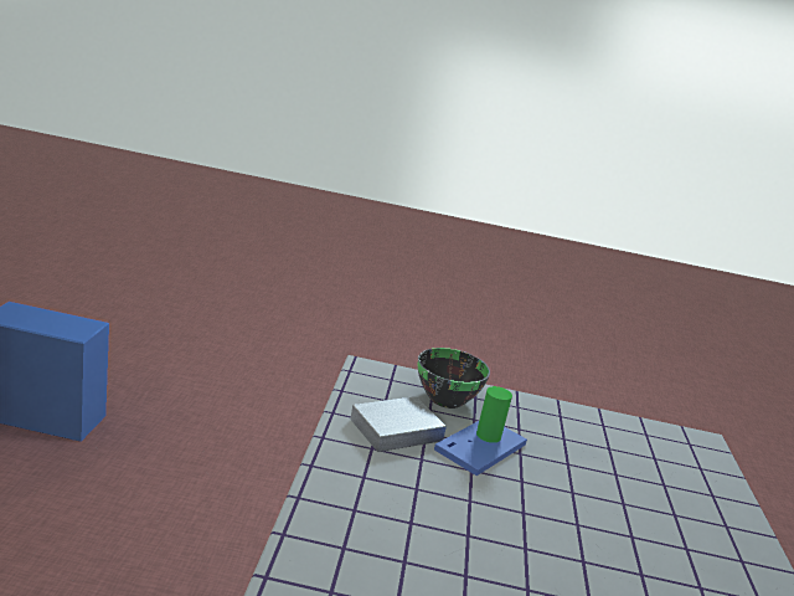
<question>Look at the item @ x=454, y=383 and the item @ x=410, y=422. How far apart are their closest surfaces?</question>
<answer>0.022 meters</answer>
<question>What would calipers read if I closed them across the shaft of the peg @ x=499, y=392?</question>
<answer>0.031 meters</answer>
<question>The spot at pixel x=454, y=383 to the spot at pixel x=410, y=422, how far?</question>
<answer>0.085 meters</answer>
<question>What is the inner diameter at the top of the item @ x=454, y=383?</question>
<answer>0.091 meters</answer>
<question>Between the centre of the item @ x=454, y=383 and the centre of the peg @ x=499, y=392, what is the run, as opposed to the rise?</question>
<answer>0.100 meters</answer>
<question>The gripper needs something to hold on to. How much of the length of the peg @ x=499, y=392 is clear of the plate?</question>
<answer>0.059 meters</answer>
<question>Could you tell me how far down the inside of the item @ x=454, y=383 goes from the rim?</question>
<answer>0.045 meters</answer>
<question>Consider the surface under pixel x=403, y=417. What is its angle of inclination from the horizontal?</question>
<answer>0°</answer>
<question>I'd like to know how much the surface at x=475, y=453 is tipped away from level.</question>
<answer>0°</answer>
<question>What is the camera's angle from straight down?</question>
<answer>68°</answer>
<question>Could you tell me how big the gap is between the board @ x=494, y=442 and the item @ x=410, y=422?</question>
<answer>0.005 meters</answer>
